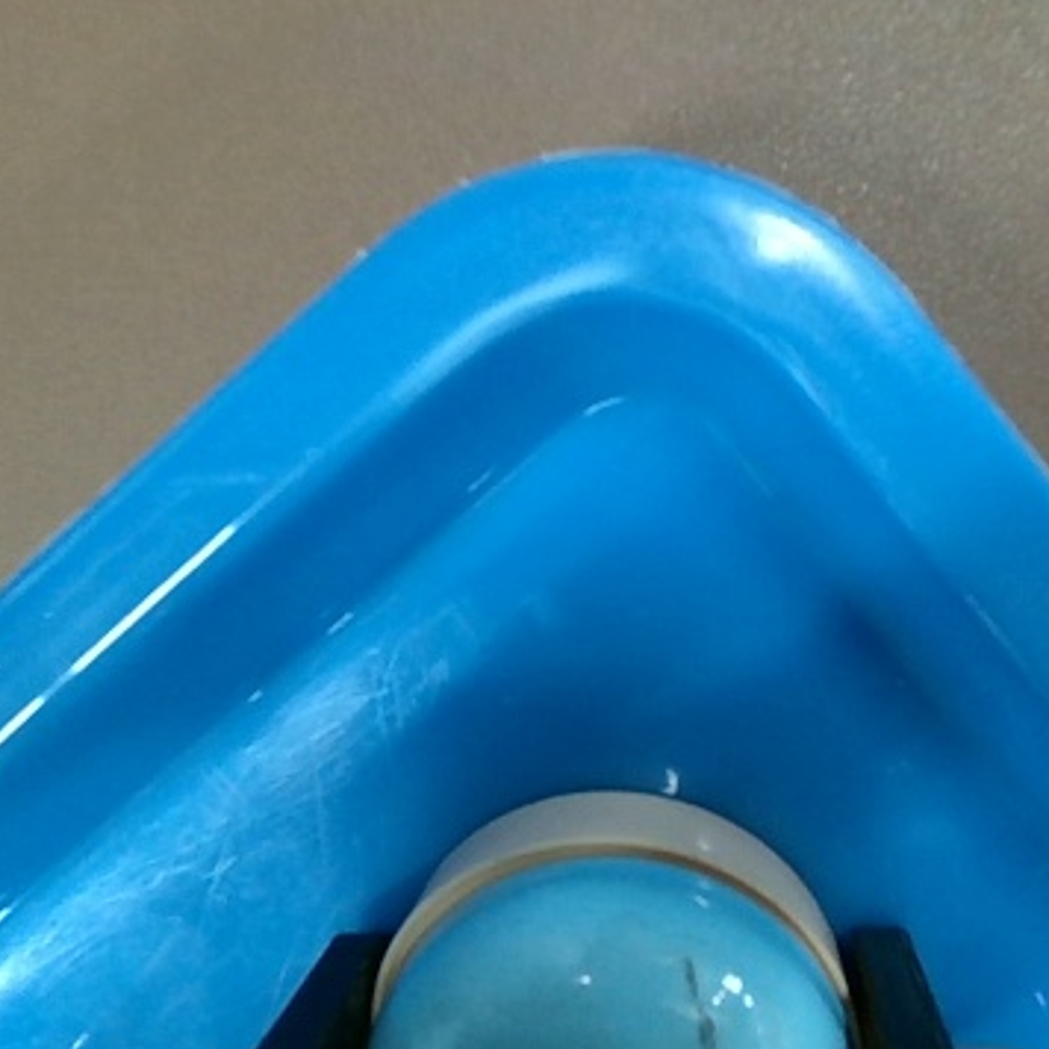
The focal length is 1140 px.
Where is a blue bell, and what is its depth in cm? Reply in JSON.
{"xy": [617, 988], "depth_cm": 11.8}
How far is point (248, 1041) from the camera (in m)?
0.159
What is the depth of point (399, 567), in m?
0.144
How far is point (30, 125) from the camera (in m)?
0.143
